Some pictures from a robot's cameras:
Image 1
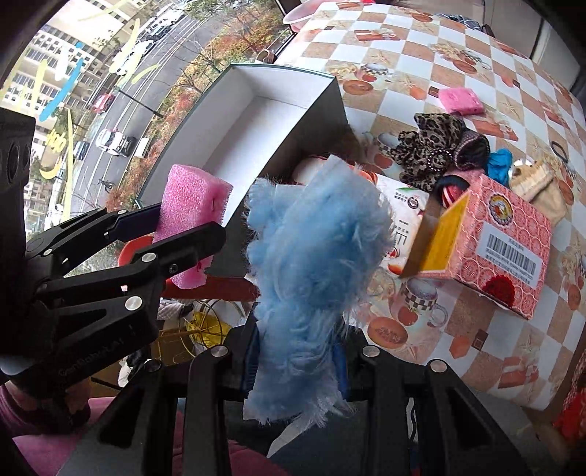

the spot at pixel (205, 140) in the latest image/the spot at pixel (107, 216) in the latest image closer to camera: the spot at pixel (107, 216) in the latest image
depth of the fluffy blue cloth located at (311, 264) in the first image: 0.085 m
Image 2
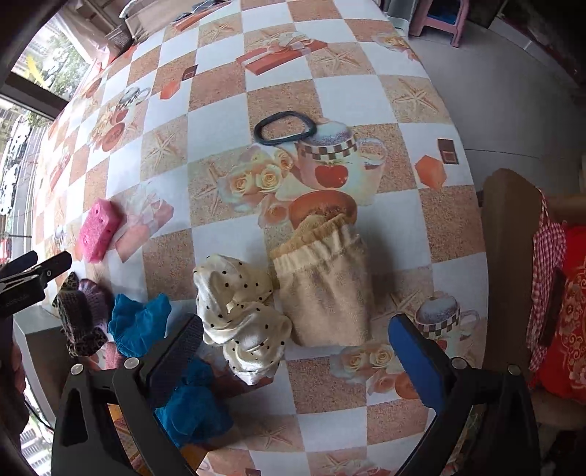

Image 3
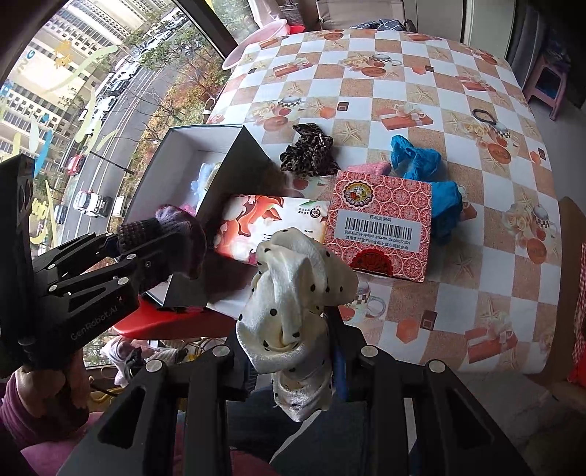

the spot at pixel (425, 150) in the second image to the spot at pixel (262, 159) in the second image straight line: 0.146 m
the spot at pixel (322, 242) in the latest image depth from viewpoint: 0.255 m
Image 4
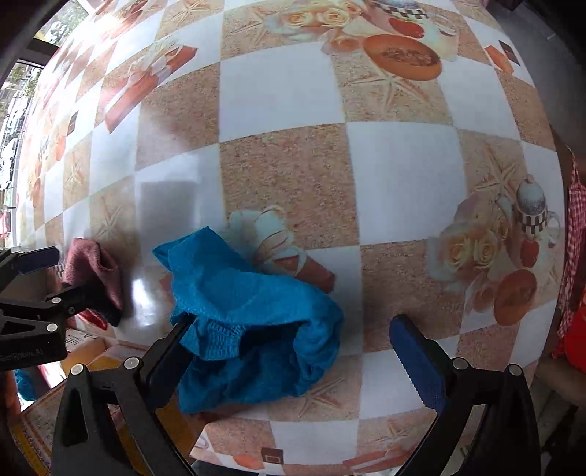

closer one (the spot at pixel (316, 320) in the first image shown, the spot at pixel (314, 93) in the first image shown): the spot at pixel (316, 320) in the first image shown
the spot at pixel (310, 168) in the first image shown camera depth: 0.242 m
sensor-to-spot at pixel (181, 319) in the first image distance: 0.922 m
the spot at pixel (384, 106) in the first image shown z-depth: 0.281 m
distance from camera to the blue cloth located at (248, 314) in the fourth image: 0.087 m
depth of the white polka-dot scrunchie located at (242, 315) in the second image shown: 0.136 m
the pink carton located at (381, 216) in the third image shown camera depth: 0.153 m
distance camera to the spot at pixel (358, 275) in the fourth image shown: 0.111 m
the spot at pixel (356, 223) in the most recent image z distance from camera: 0.107 m
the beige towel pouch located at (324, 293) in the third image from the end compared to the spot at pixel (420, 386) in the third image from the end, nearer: the spot at pixel (420, 386) in the third image from the end
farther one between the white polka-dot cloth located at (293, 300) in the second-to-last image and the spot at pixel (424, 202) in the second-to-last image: the spot at pixel (424, 202) in the second-to-last image
